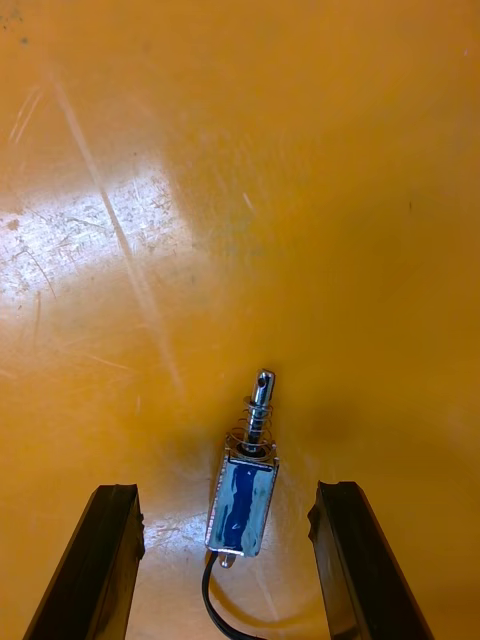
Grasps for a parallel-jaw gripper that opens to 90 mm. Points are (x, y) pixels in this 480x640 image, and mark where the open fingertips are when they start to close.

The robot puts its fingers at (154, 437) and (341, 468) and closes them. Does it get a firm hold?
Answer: Yes

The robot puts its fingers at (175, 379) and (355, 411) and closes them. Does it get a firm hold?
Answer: No

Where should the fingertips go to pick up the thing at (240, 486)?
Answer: [[183, 449], [309, 474]]

